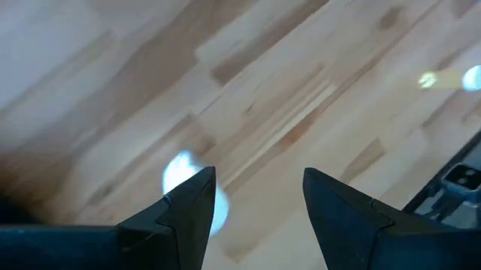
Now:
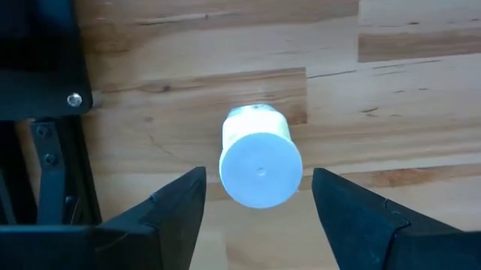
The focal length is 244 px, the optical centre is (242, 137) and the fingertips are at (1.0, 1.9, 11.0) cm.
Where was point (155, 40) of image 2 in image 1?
[76, 165]
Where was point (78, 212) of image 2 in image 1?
out of view
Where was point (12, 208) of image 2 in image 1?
out of view
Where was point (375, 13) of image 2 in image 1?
[210, 52]
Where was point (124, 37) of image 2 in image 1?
[51, 178]
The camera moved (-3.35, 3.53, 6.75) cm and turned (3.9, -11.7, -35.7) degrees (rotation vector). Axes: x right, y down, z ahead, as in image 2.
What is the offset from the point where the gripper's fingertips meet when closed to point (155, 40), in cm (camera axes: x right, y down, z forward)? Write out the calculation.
In image 1: (76, 165)
Lens distortion: small
Corrected for the turn = (76, 165) rotated by (-3.9, 11.7, 35.7) degrees = (147, 100)
Disparity in y = 100 - 40 = 60 px
Pixels from centre = 100 - 137 = -37 px
Depth = (focal length * move down - pixels from centre * move ahead) / disparity = (244 * 3.53 - (-37) * 6.75) / 60 = (861.32 - (-249.75)) / 60 = 1111.07 / 60 = 18.5 cm
Right of the camera = (x - centre x) * depth / focal length = (155 - 242) * 18.5 / 244 = -6.6 cm
Down from the camera = (y - centre y) * depth / focal length = (40 - 137) * 18.5 / 244 = -7.4 cm
Offset = (right, down, depth) - fingertips = (-6.6, -7.4, 18.5) - (1.0, 1.9, 11.0) = (-7.6, -9.3, 7.5) cm
If I closed now, would that point be between the fingertips? no
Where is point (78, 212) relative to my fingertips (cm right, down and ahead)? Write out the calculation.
In image 1: out of view, so can't triangulate
Depth: about 18.7 cm
Right of the camera: about -12.7 cm
Down from the camera: about 5.9 cm
Offset = (right, down, depth) - fingertips = (-12.7, 5.9, 18.7) - (1.0, 1.9, 11.0) = (-13.7, 4.0, 7.7) cm
If I closed now, would that point be between the fingertips? no
